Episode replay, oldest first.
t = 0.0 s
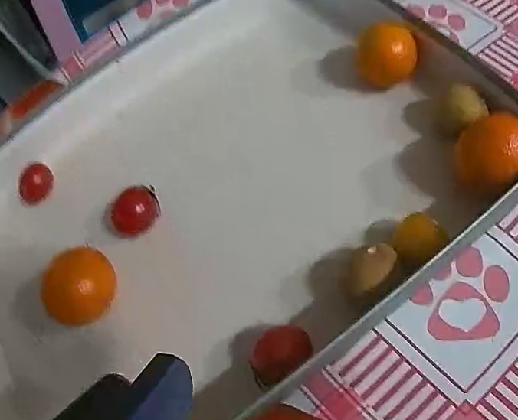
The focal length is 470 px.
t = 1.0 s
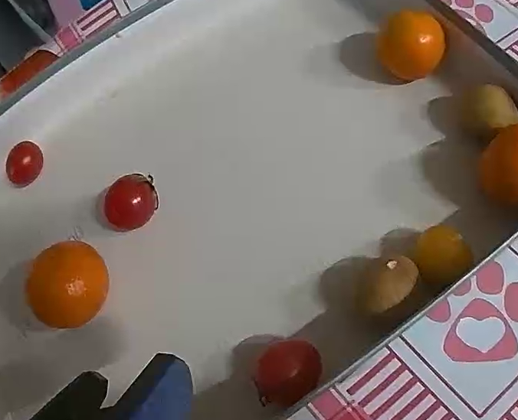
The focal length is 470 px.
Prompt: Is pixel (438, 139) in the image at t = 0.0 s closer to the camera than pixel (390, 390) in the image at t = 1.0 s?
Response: no

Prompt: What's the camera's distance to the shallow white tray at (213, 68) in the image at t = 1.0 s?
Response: roughly 25.2 cm

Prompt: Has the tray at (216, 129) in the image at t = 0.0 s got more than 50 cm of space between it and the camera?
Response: no

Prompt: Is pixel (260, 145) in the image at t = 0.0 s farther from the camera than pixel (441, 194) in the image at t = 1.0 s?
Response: yes

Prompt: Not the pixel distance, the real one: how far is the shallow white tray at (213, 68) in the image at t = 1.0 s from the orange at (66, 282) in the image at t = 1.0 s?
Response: roughly 13.9 cm

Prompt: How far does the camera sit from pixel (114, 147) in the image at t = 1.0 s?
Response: roughly 24.1 cm

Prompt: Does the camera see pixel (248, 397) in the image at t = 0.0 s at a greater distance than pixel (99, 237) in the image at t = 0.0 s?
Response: no

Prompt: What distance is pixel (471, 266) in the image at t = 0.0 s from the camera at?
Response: roughly 18.9 cm

